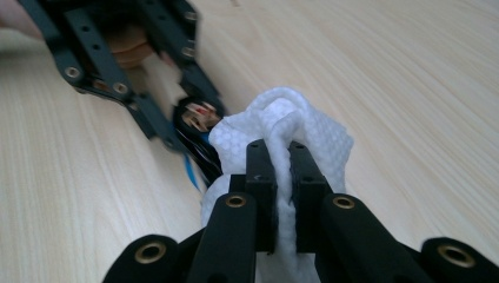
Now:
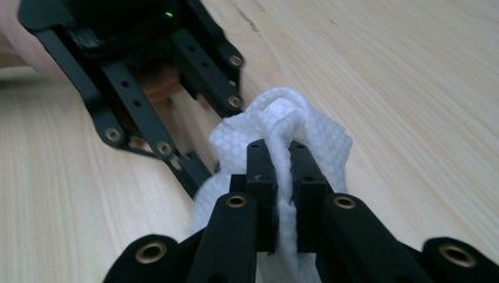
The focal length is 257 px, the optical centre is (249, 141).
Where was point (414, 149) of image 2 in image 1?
[380, 102]
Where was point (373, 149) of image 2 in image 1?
[343, 103]
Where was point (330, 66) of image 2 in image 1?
[305, 36]
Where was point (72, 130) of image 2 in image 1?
[65, 93]
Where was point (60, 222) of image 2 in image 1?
[58, 170]
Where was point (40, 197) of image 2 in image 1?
[38, 150]
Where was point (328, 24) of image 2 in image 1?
[305, 0]
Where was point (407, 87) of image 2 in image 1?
[375, 53]
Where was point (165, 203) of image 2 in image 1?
[155, 152]
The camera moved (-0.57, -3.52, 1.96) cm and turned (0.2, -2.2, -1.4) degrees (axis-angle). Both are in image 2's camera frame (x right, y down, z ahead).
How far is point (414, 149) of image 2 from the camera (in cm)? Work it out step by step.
In image 1: (380, 102)
Lens distortion: small
Corrected for the turn = (380, 102) rotated by (-0.2, 2.2, 1.4) degrees = (394, 106)
Shift in y = 106 - 149 = -43 px
Pixels from centre = 106 - 141 = -35 px
Depth = (focal length * move down - pixels from centre * move ahead) / shift = (257 * (-3.52) - (-35) * 1.96) / (-43) = (-904.64 - (-68.6)) / (-43) = -836.04 / (-43) = 19.4 cm
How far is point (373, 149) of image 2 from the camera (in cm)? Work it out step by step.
In image 1: (343, 103)
Lens distortion: small
Corrected for the turn = (343, 103) rotated by (-0.2, 2.2, 1.4) degrees = (355, 106)
Shift in y = 106 - 149 = -43 px
Pixels from centre = 106 - 141 = -35 px
Depth = (focal length * move down - pixels from centre * move ahead) / shift = (257 * (-3.52) - (-35) * 1.96) / (-43) = (-904.64 - (-68.6)) / (-43) = -836.04 / (-43) = 19.4 cm
